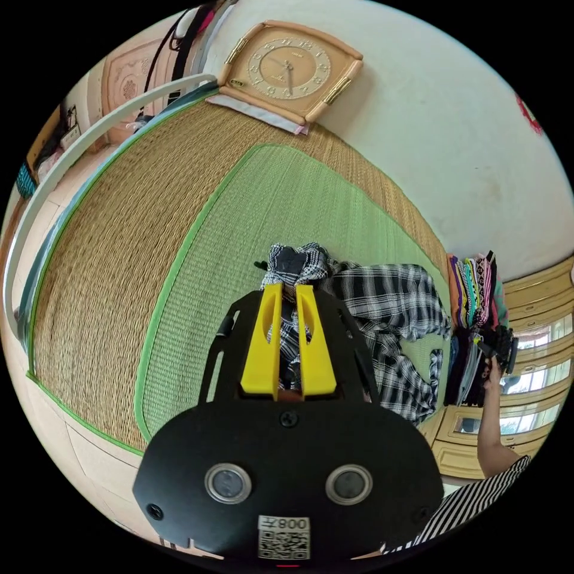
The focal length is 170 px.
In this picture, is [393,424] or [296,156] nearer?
[393,424]

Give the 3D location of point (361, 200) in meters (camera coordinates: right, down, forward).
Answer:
(0.208, -0.262, 0.414)

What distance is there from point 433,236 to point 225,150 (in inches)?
40.54

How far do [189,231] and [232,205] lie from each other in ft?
0.281

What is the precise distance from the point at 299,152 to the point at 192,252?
14.81 inches

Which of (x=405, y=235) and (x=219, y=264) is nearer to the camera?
(x=219, y=264)

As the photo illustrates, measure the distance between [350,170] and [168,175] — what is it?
0.499 metres

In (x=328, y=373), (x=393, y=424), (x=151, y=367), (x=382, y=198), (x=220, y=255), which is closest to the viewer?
(x=393, y=424)

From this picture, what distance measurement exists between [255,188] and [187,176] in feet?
0.426

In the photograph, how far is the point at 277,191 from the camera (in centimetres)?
29.7

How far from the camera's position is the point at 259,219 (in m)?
0.269

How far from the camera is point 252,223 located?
26.2 cm

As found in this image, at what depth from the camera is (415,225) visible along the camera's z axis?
57.9 cm

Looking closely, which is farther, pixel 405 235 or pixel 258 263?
pixel 405 235

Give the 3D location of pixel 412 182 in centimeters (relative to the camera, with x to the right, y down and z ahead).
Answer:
(54.8, -48.3, 52.5)

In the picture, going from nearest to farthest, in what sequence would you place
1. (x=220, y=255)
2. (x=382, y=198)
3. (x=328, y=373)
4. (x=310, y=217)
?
(x=328, y=373) < (x=220, y=255) < (x=310, y=217) < (x=382, y=198)

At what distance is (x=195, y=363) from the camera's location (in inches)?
7.44

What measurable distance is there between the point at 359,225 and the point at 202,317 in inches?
15.67

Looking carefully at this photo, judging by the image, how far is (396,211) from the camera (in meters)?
0.514

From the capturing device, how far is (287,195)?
306 millimetres

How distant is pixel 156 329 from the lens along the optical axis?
0.175 metres

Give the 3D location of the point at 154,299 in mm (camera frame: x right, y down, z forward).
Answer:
(-179, 10, 182)

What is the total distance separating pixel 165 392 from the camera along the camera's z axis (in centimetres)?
16.0
